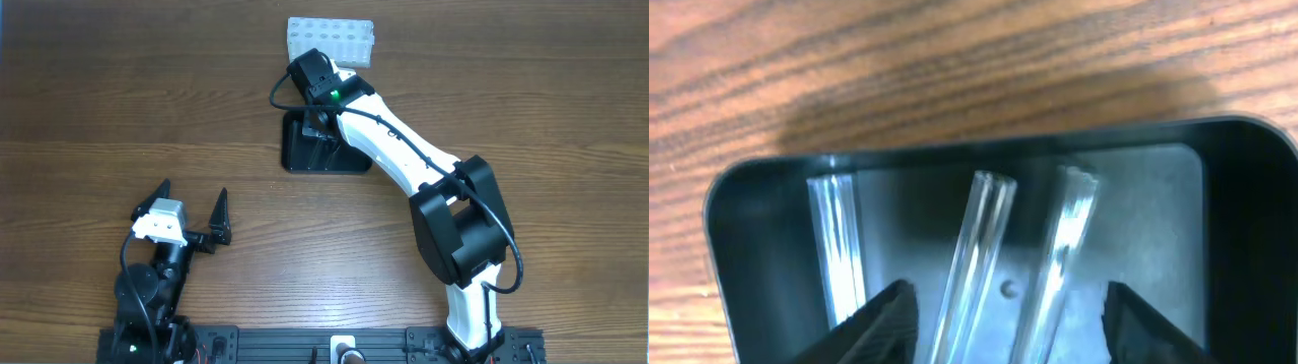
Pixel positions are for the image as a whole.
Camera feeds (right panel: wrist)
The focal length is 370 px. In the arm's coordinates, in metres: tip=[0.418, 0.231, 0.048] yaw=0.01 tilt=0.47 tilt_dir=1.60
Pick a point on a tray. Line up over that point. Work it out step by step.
Tray: pixel (1247, 264)
Where the gripper would land: (1024, 240)
Offset right in the picture ≈ 0.080 m
Offset up in the picture ≈ -0.002 m
Picture right, in the arm's axes = (cos(yaw), sin(yaw)) = (cos(0.01), sin(0.01)) = (1.000, 0.010)
Picture up, in the arm's axes = (-sin(yaw), cos(yaw)) = (-0.010, 1.000)
Move = offset right · picture right + offset up · picture up = 0.080 · (1.000, 0.010) + (-0.002) · (-0.010, 1.000) = (0.080, -0.001) m
Target = tip + move = (0.418, 0.231) + (0.080, -0.001) = (0.498, 0.230) m
Distance to move = √(0.080² + (-0.001)²) = 0.080 m
Already lined up (within 0.02 m)? 0.080 ≥ 0.02, so no
